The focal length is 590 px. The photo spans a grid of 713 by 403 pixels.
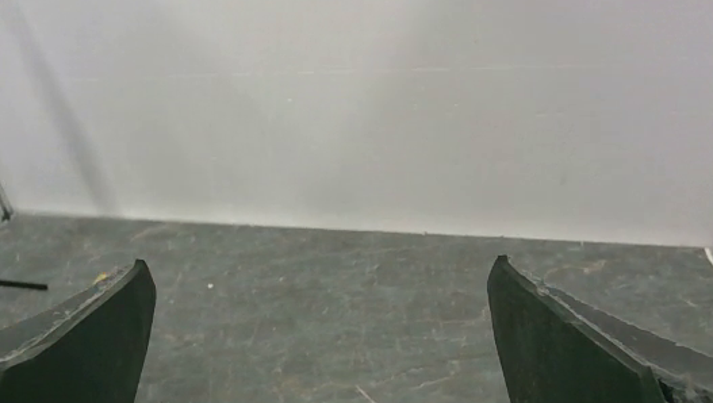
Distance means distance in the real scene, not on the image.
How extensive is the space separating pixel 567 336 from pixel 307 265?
71.4 centimetres

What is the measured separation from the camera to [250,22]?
0.777 m

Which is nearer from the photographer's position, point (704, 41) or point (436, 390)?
point (436, 390)

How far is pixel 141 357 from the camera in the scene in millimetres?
135

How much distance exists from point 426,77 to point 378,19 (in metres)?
0.096

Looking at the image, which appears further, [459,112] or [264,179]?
[264,179]

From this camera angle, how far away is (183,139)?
35.27 inches

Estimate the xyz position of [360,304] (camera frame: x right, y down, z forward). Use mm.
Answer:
(4, 129, 726)

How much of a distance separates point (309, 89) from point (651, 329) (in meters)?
0.511

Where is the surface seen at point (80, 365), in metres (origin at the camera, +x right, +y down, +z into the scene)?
(-0.049, 0.029, 0.101)

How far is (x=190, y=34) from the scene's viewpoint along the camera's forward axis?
0.806 meters

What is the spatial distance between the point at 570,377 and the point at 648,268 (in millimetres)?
716

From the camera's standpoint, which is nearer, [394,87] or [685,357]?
[685,357]

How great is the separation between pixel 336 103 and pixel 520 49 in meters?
0.248

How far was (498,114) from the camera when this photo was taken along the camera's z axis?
763 millimetres

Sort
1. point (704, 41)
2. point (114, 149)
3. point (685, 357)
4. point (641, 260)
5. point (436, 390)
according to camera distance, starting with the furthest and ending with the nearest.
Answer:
point (114, 149), point (641, 260), point (704, 41), point (436, 390), point (685, 357)

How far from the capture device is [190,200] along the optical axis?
95.2cm

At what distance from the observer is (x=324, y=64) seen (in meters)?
0.784

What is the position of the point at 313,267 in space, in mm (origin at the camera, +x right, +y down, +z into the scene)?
(-61, 91, 805)

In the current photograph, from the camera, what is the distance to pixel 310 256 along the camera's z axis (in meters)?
0.827

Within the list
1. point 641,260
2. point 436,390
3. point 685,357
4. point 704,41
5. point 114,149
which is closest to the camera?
point 685,357

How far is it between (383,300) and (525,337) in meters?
0.612

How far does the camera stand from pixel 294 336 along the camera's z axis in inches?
27.11
